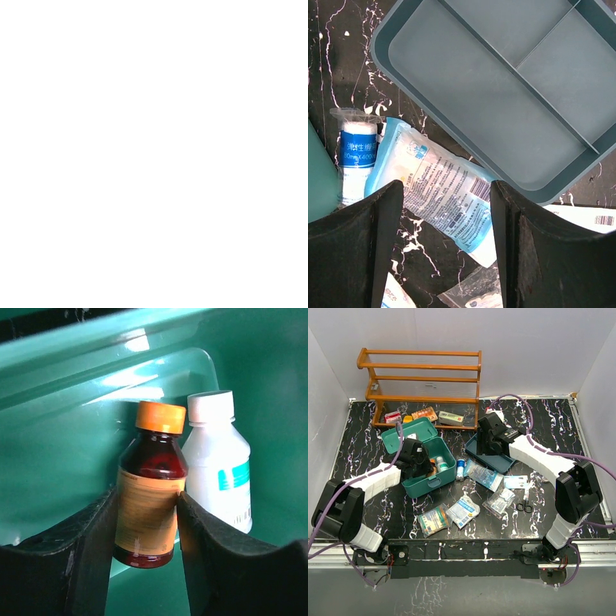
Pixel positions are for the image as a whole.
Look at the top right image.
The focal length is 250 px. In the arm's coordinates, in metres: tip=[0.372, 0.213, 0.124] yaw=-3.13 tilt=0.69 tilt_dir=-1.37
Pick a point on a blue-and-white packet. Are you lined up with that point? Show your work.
Blue-and-white packet: pixel (441, 186)
Spot straight below the gripper: (465, 151)
Offset right in the picture ≈ -0.019 m
Offset up in the picture ≈ -0.030 m
Picture right, in the arm's axes = (cos(yaw), sin(yaw)) = (cos(-3.13), sin(-3.13)) = (-1.000, -0.012)
Picture up, in the arm's axes = (-sin(yaw), cos(yaw)) = (0.012, -1.000)
Move = offset right * picture right + offset up * picture up = -0.019 * (-1.000, -0.012) + (-0.030) * (0.012, -1.000) = (0.019, 0.030) m
Target = tip + move = (0.372, 0.213) + (0.019, 0.030) = (0.391, 0.243) m
Distance to move = sqrt(0.019^2 + 0.030^2) = 0.036 m
Lined up (within 0.02 m)? 0.036 >= 0.02, so no
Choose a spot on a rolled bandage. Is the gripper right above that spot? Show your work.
Rolled bandage: pixel (357, 155)
Spot straight below the gripper: (465, 151)
Offset right in the picture ≈ -0.096 m
Offset up in the picture ≈ -0.001 m
Picture right, in the arm's axes = (cos(yaw), sin(yaw)) = (cos(-3.13), sin(-3.13)) = (-1.000, -0.012)
Picture up, in the arm's axes = (-sin(yaw), cos(yaw)) = (0.012, -1.000)
Move = offset right * picture right + offset up * picture up = -0.096 * (-1.000, -0.012) + (-0.001) * (0.012, -1.000) = (0.096, 0.002) m
Target = tip + move = (0.372, 0.213) + (0.096, 0.002) = (0.468, 0.215) m
Distance to move = sqrt(0.096^2 + 0.002^2) = 0.096 m
Lined up (within 0.02 m)? 0.096 >= 0.02, so no
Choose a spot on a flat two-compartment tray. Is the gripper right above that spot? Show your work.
Flat two-compartment tray: pixel (511, 96)
Spot straight below the gripper: (465, 151)
Offset right in the picture ≈ 0.044 m
Offset up in the picture ≈ 0.054 m
Picture right, in the arm's axes = (cos(yaw), sin(yaw)) = (cos(-3.13), sin(-3.13)) = (-1.000, -0.012)
Picture up, in the arm's axes = (-sin(yaw), cos(yaw)) = (0.012, -1.000)
Move = offset right * picture right + offset up * picture up = 0.044 * (-1.000, -0.012) + 0.054 * (0.012, -1.000) = (-0.043, -0.055) m
Target = tip + move = (0.372, 0.213) + (-0.043, -0.055) = (0.329, 0.158) m
Distance to move = sqrt((-0.043)^2 + (-0.055)^2) = 0.070 m
Lined up (within 0.02 m)? 0.070 >= 0.02, so no
